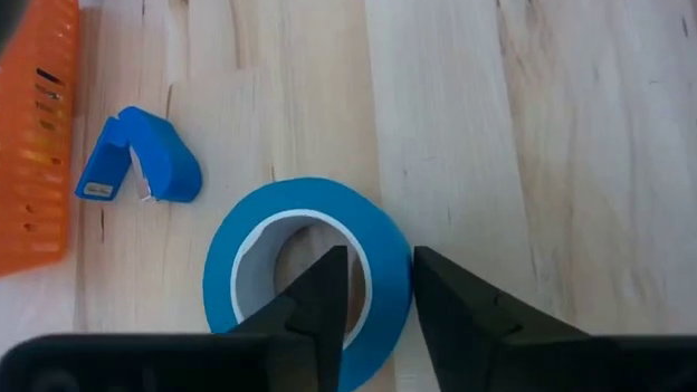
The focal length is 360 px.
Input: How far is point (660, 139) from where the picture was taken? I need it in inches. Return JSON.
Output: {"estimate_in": 4.1}
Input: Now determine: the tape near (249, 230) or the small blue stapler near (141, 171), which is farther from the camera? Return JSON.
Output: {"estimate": "small blue stapler"}
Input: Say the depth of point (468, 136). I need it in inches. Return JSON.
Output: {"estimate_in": 4.6}
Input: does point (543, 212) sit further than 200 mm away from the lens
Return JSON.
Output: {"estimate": false}
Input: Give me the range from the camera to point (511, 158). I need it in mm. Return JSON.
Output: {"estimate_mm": 113}
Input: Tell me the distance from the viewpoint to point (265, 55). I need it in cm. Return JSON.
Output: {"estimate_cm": 14.2}
